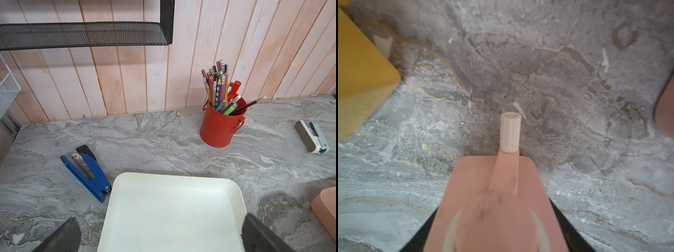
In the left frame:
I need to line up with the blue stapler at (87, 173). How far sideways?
left 17 cm
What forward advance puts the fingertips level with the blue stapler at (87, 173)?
approx. 23 cm
